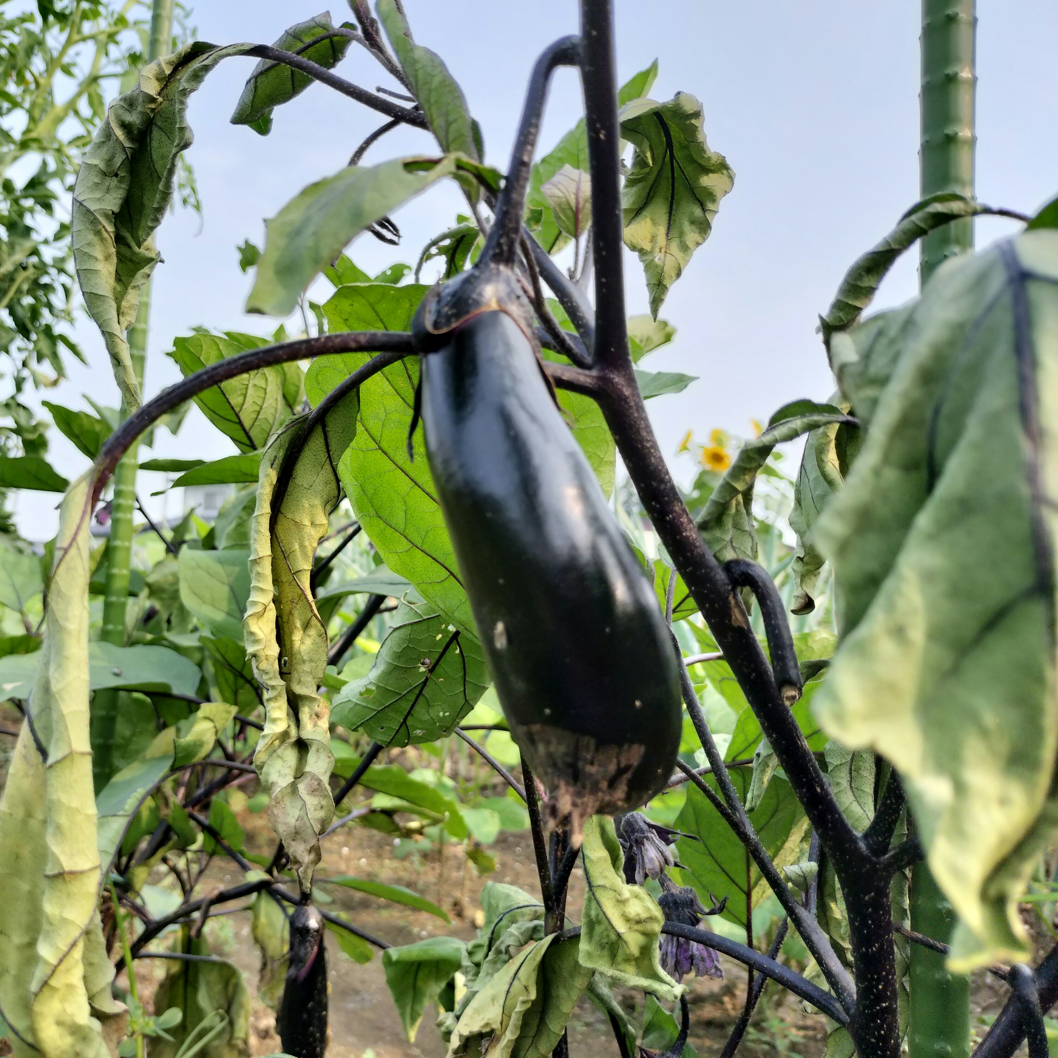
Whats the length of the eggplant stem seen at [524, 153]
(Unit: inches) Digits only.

2.3

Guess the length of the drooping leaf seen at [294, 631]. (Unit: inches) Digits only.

6.3

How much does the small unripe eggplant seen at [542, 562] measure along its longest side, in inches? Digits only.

5.2

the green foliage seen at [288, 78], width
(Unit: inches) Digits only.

0.9

